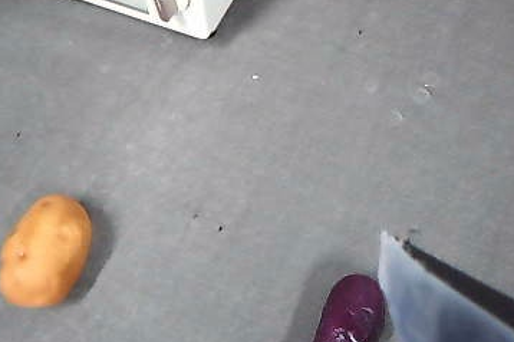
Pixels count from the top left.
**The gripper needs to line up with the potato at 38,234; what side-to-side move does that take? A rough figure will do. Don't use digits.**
Left by ten centimetres.

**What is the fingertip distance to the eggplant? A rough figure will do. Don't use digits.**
Five centimetres.

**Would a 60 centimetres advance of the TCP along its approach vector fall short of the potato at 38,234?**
Nope.

